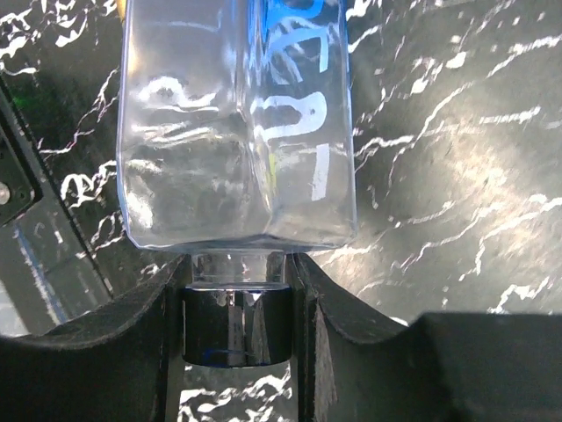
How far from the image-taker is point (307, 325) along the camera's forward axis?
8.6 cm

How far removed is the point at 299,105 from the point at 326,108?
1.1 cm

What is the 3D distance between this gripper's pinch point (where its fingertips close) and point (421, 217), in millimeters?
128

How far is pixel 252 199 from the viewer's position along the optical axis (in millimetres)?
108

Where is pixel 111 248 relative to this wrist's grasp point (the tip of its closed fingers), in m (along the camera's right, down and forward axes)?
(-0.128, 0.012, 0.164)

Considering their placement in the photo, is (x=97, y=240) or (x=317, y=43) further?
(x=97, y=240)

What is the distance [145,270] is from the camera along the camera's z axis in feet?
1.00

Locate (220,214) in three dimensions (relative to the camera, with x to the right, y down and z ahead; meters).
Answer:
(-0.017, 0.001, 0.109)

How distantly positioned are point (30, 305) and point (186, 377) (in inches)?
7.11

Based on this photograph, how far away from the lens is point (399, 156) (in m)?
0.23

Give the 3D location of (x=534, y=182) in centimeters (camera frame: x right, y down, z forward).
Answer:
(13.5, -1.5, 20.8)

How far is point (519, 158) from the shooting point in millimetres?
208

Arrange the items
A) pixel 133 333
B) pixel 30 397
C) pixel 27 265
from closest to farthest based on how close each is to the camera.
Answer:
pixel 30 397 < pixel 133 333 < pixel 27 265

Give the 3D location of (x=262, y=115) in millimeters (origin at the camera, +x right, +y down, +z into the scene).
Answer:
(-5, -28, 111)

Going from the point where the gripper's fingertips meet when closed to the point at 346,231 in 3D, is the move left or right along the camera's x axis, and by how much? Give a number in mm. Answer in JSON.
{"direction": "right", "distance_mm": 37}

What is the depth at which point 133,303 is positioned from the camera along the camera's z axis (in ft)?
0.29

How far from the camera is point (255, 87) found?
111 mm

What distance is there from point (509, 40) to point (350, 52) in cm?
8.1

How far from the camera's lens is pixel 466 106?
0.695 feet

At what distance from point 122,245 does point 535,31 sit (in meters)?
0.30

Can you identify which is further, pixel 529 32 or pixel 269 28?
pixel 529 32

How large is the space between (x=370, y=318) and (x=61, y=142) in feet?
1.03

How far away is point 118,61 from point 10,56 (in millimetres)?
116

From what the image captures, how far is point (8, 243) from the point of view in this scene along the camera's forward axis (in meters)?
0.35

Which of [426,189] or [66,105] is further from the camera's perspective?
[66,105]

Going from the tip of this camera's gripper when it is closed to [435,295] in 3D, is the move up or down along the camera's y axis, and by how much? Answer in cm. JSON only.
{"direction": "down", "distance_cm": 3.3}

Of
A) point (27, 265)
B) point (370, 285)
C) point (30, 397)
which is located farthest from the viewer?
point (27, 265)
